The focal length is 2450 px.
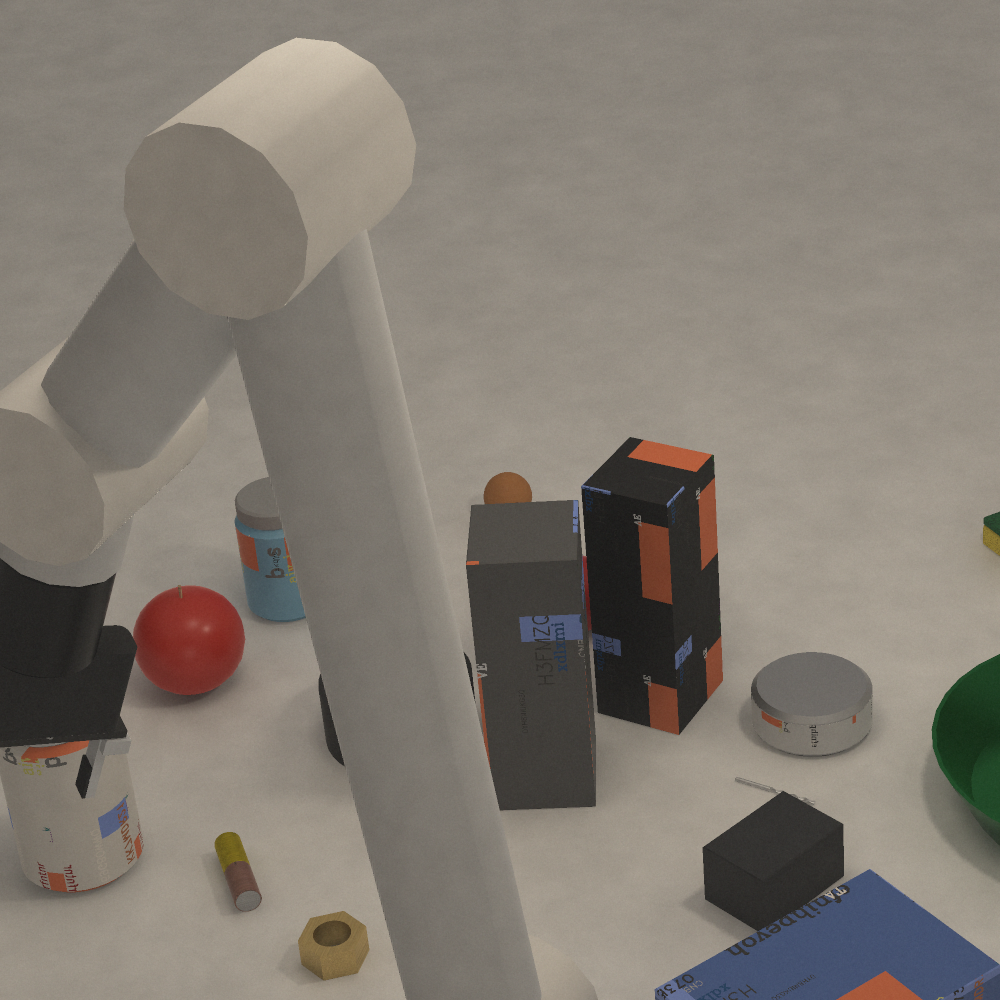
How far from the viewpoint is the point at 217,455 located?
7.020 feet

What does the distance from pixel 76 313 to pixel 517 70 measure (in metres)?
0.703

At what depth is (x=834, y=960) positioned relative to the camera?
1.423 metres

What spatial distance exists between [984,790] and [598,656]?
0.285m

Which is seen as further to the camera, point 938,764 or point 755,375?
point 755,375

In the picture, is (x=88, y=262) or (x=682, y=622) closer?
(x=682, y=622)

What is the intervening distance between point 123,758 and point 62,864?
3.19 inches

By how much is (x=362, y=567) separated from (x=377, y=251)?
1.334 m

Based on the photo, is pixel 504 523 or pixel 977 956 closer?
pixel 977 956

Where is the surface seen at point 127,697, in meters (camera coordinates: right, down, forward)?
(-0.279, 0.148, 1.839)

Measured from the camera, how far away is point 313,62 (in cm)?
109.9

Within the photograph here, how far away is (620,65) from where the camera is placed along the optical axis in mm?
2841

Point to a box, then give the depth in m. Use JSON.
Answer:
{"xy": [653, 583], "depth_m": 1.684}

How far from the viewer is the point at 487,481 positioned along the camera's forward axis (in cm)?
206.5

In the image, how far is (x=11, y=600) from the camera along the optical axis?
51.87 inches

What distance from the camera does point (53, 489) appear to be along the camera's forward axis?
1252 mm

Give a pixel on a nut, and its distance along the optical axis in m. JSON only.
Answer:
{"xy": [330, 935], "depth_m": 1.579}

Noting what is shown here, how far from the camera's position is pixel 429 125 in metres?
2.734

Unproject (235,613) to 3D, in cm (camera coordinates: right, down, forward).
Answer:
(-19.6, 8.4, 182.2)
